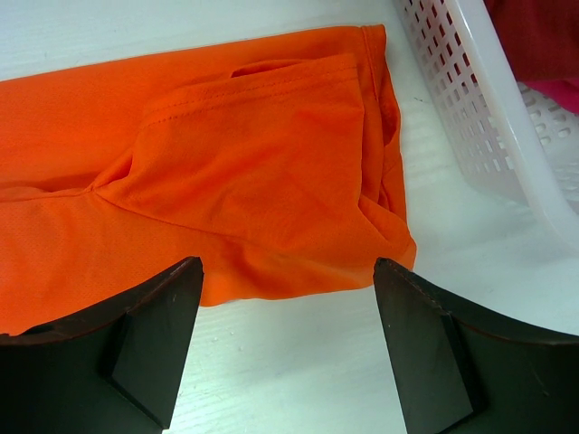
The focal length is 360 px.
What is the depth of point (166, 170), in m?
0.189
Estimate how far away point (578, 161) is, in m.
0.244
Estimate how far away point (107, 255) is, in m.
0.187
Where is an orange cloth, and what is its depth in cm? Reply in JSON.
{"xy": [246, 155], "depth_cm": 19.8}
